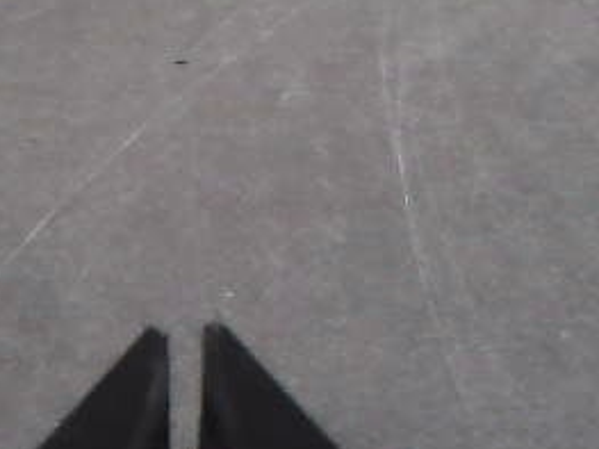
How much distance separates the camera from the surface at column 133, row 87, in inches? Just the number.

17.1

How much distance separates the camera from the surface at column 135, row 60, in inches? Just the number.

17.9

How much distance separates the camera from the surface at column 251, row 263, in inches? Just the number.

13.7

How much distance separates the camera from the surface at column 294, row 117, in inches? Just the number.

16.9

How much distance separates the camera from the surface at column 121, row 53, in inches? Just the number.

18.1

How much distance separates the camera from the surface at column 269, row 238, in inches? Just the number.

14.1

